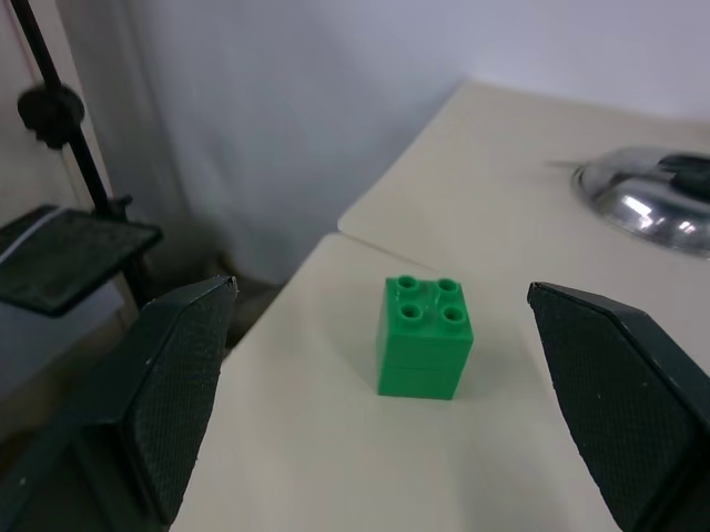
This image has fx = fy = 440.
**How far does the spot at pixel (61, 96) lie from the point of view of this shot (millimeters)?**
~522 mm

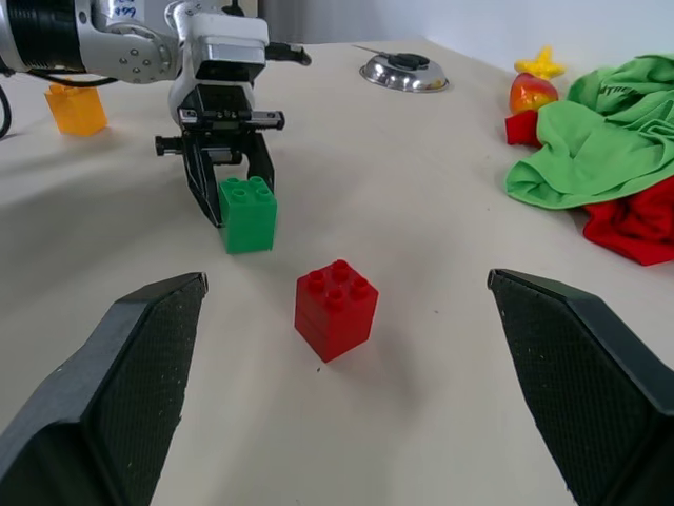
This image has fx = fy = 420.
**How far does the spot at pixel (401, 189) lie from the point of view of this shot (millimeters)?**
~377 mm

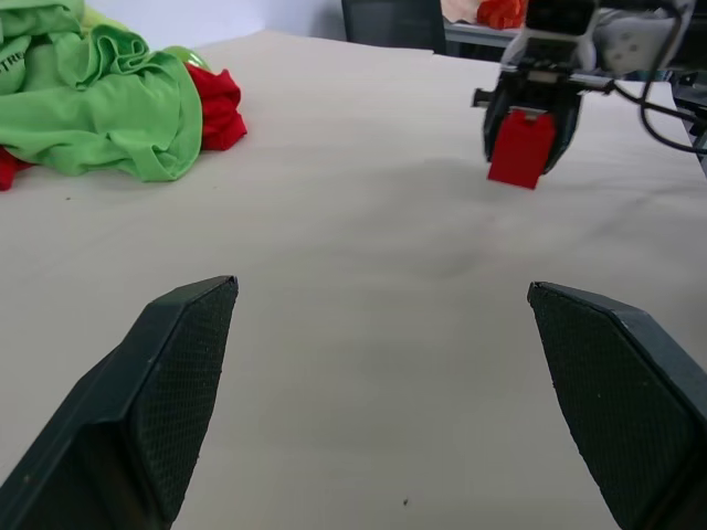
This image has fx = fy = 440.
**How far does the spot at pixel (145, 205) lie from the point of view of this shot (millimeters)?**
~346 mm

